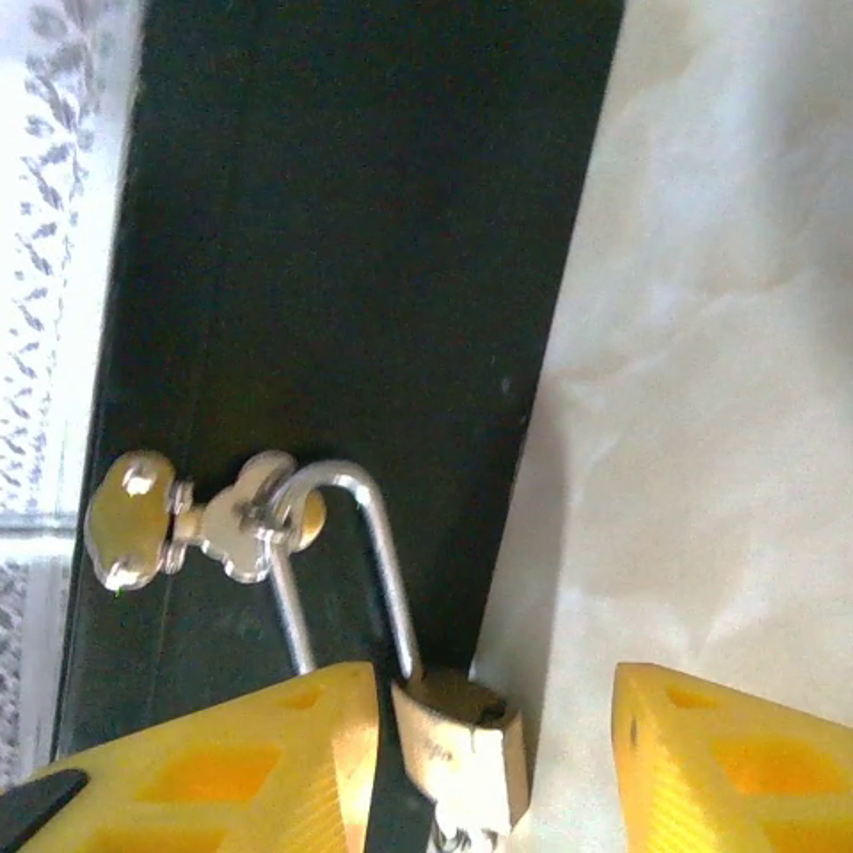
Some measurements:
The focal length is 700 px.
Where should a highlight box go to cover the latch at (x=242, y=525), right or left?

left

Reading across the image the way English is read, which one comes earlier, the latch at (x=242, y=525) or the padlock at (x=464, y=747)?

the latch

